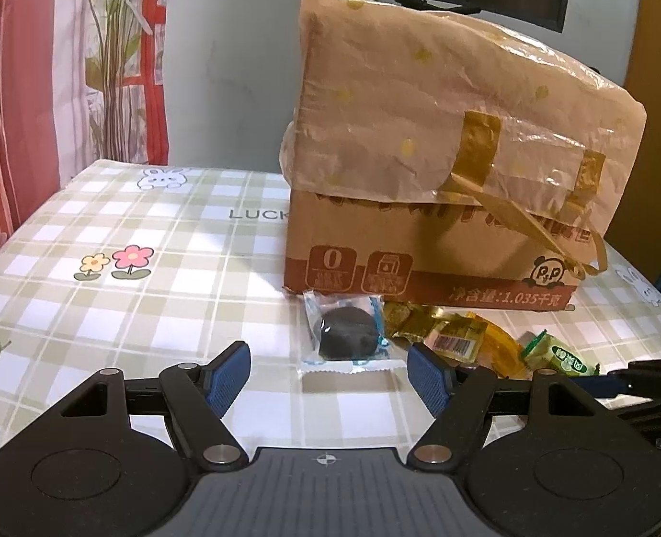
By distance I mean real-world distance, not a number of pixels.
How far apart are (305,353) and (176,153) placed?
107.2cm

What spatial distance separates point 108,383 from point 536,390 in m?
0.11

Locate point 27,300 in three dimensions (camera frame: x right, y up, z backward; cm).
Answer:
(-26.3, -2.9, -22.7)

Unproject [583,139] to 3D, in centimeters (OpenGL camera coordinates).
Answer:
(19.1, 9.7, -20.8)

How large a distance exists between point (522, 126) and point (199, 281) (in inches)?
10.94

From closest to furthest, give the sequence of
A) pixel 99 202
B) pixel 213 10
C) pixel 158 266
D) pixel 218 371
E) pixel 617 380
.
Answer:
pixel 218 371
pixel 617 380
pixel 158 266
pixel 99 202
pixel 213 10

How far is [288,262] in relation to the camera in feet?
0.89

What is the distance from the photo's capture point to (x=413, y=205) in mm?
244

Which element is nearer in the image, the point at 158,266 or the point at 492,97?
the point at 492,97

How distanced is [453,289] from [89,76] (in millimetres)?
610

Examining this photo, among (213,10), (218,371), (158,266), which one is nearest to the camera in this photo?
(218,371)

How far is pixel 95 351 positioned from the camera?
0.690ft

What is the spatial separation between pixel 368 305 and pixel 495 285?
124 millimetres

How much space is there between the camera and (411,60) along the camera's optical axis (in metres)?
0.18

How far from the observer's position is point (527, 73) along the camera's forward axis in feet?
0.58

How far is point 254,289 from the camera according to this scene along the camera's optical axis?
0.958ft

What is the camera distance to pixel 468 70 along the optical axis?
18.1cm

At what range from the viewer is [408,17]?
0.16 meters

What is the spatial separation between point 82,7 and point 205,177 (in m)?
0.36

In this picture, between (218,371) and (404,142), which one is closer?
(218,371)

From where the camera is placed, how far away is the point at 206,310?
264 millimetres

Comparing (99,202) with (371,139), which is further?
(99,202)

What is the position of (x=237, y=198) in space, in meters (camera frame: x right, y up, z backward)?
(-0.113, 0.085, -0.419)
